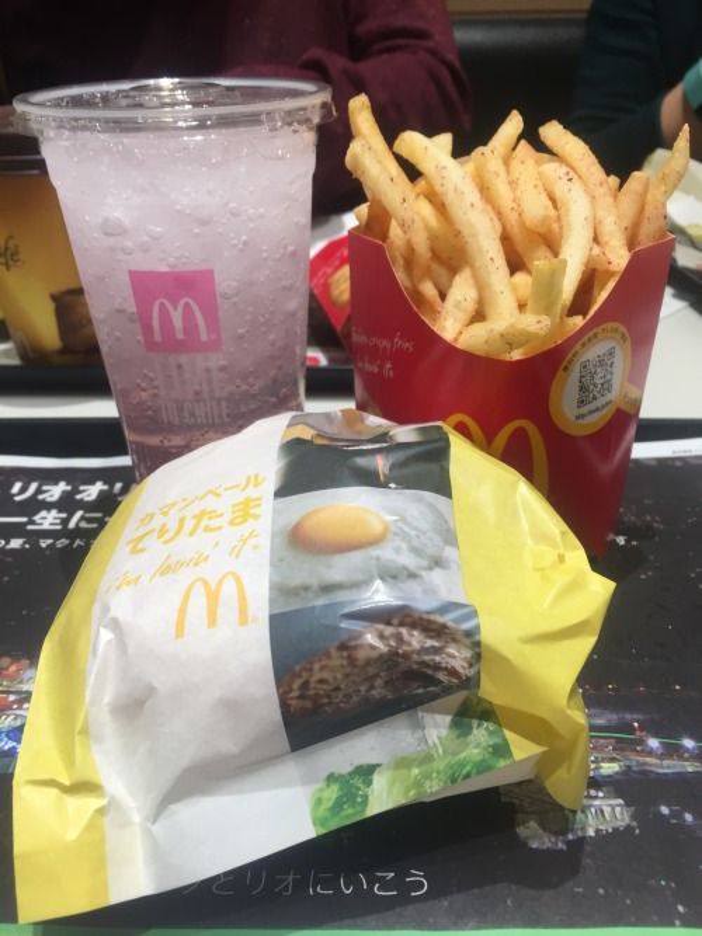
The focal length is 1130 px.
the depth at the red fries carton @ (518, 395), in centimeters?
It's 32 cm away.
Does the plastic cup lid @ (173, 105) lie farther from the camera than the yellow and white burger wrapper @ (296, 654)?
Yes.
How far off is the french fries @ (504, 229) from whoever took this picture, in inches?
Depth: 13 in.
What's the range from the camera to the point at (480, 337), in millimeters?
Roughly 314 mm from the viewpoint.
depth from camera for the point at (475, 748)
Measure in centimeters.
Its depth is about 26 cm.
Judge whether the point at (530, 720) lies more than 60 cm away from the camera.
No.
